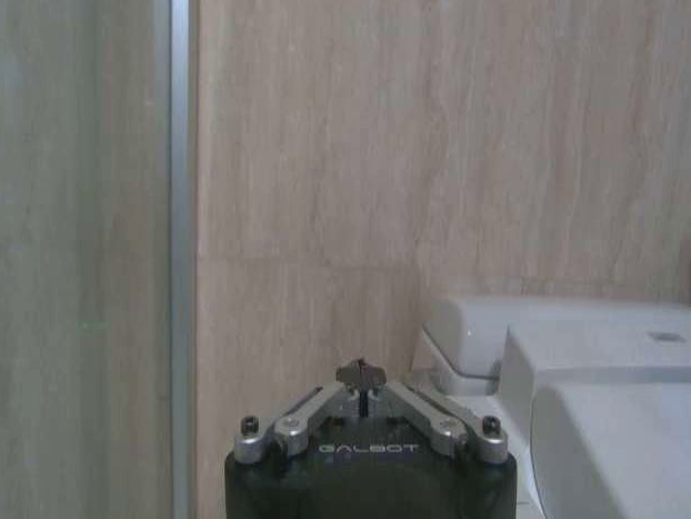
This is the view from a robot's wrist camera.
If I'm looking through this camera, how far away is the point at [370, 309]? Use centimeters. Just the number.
63

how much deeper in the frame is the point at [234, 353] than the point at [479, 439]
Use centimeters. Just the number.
48

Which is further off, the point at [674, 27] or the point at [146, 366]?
point at [674, 27]

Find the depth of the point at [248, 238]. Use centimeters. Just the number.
58

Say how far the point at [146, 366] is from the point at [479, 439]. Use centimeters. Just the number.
54

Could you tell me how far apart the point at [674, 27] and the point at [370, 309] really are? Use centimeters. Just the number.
67

